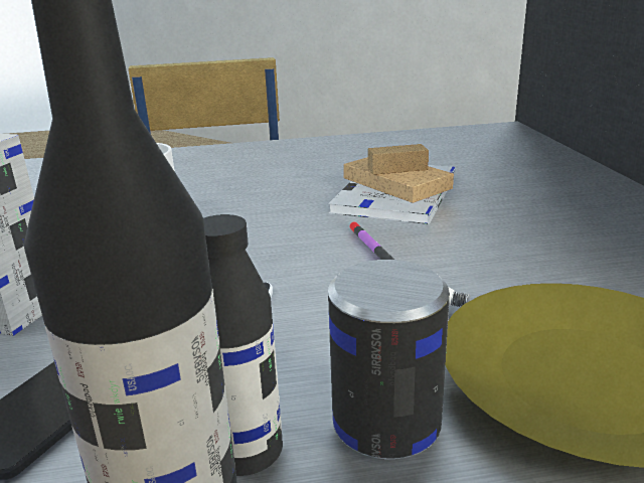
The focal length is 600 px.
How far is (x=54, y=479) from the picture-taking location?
38.0 centimetres

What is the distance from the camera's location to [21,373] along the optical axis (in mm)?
482

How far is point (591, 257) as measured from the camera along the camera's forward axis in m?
0.63

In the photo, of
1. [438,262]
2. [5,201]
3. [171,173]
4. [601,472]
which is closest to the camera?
[171,173]

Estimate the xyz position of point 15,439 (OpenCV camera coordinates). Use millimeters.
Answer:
(-205, 132, 402)

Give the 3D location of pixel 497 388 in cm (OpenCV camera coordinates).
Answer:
(12.6, 10.5, 43.0)

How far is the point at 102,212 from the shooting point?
233 mm

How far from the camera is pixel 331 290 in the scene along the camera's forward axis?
368mm

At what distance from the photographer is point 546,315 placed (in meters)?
0.52

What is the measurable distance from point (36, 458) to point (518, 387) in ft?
1.10

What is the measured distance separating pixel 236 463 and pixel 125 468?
4.26 inches

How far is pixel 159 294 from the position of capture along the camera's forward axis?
0.25m

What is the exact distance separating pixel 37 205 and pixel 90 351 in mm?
63

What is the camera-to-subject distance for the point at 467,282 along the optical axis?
1.939 ft

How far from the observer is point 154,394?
0.26 meters

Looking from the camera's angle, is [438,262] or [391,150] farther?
[391,150]

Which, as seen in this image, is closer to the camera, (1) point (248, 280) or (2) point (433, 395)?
(1) point (248, 280)

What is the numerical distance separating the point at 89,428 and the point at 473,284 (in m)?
0.41

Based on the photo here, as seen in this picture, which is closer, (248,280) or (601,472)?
(248,280)

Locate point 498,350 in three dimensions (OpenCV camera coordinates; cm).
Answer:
(14.0, 8.7, 47.7)

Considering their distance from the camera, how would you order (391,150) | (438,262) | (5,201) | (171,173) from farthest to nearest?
1. (391,150)
2. (438,262)
3. (5,201)
4. (171,173)

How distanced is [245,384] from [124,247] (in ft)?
0.47

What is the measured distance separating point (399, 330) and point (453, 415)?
4.63 inches
